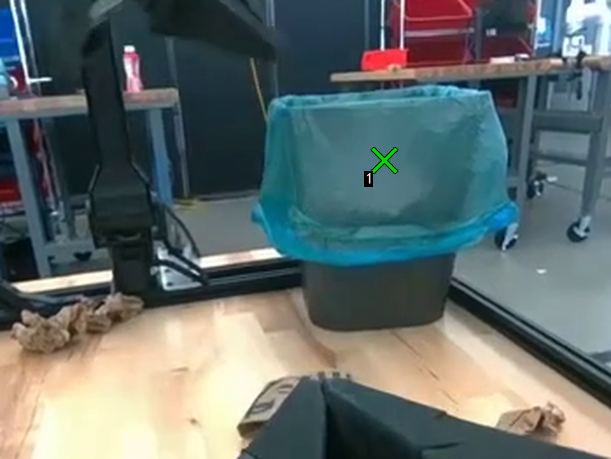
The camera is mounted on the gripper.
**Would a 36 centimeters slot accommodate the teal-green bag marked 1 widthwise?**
Yes.

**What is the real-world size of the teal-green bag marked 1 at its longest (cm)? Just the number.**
23.8

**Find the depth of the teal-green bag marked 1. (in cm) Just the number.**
52.6

